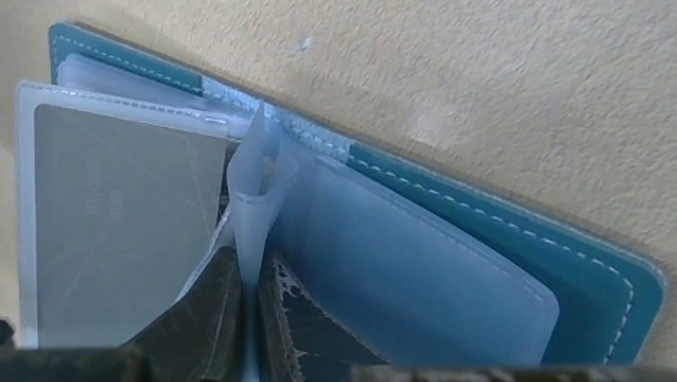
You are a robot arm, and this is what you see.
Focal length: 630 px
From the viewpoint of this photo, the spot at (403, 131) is 125 millimeters away.
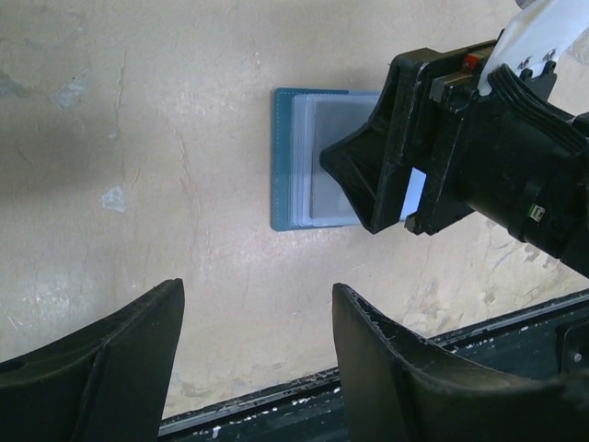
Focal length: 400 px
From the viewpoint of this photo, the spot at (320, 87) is 292 millimeters away.
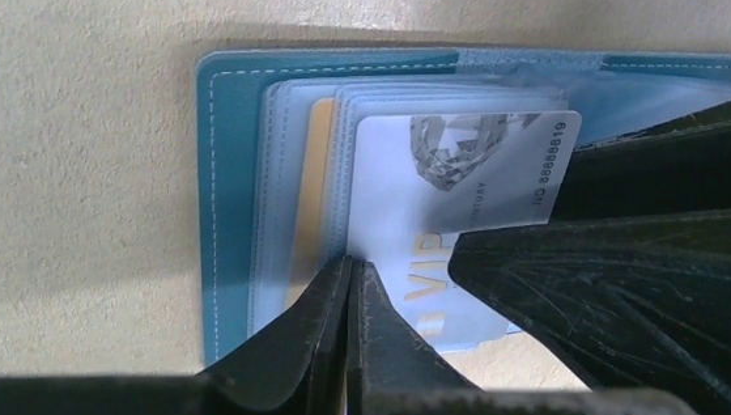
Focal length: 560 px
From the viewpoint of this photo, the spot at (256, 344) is 89 millimeters away.
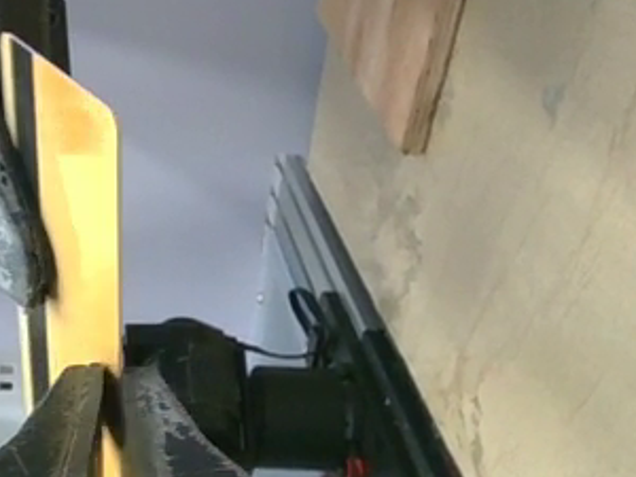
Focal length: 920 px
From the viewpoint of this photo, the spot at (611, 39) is 353 millimeters away.
